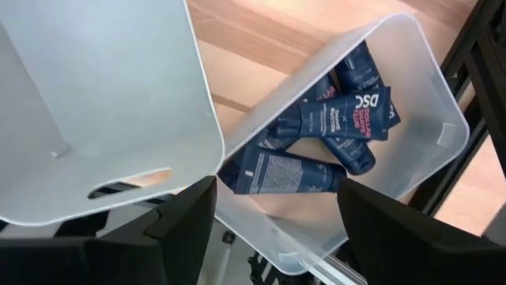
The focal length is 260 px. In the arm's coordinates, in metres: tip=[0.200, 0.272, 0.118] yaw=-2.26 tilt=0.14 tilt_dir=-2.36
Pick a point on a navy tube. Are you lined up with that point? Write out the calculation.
Navy tube: pixel (359, 77)
Spot straight below the gripper: (254, 131)
Offset right in the image: about 0.090 m
Offset up in the image: about 0.032 m
Image right, in the arm's axes = (cos(yaw), sin(yaw)) = (cos(-2.26), sin(-2.26)) = (-0.636, -0.772)
Image up, in the arm's axes = (-sin(yaw), cos(yaw)) = (0.772, -0.636)
Move = offset right * image right + offset up * image up = 0.090 * (-0.636, -0.772) + 0.032 * (0.772, -0.636) = (-0.033, -0.090) m
Target = tip + move = (0.200, 0.272) + (-0.033, -0.090) = (0.167, 0.182) m
Length of the move = sqrt((-0.033)^2 + (-0.090)^2) = 0.096 m
Lined up (within 0.02 m)? 0.096 >= 0.02, so no
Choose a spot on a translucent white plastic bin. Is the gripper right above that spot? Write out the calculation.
Translucent white plastic bin: pixel (288, 225)
Spot straight below the gripper: (254, 131)
Offset right in the image: about 0.045 m
Offset up in the image: about -0.124 m
Image right, in the arm's axes = (cos(yaw), sin(yaw)) = (cos(-2.26), sin(-2.26)) = (-0.636, -0.772)
Image up, in the arm's axes = (-sin(yaw), cos(yaw)) = (0.772, -0.636)
Move = offset right * image right + offset up * image up = 0.045 * (-0.636, -0.772) + (-0.124) * (0.772, -0.636) = (-0.124, 0.044) m
Target = tip + move = (0.200, 0.272) + (-0.124, 0.044) = (0.076, 0.316) m
Length of the move = sqrt((-0.124)^2 + 0.044^2) = 0.132 m
Lined up (within 0.02 m)? 0.132 >= 0.02, so no
